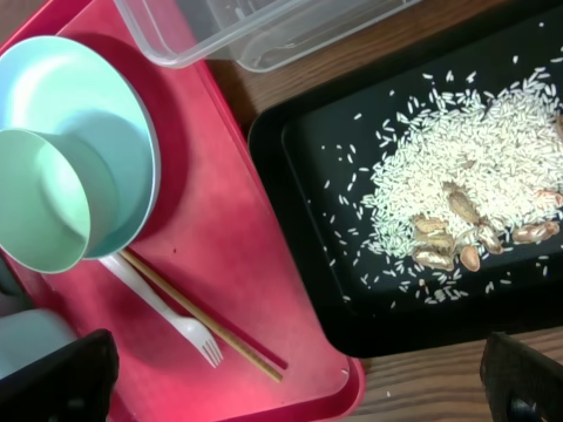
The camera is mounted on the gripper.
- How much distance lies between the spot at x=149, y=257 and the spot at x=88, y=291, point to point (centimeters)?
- 9.4 centimeters
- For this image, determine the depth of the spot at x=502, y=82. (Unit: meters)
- 0.226 meters
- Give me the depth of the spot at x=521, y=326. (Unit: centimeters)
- 23.8 centimeters
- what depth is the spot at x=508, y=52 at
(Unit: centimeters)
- 22.1 centimeters
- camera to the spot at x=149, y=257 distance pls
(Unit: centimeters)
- 35.6 centimeters
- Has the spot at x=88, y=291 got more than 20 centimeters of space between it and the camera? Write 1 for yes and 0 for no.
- 1
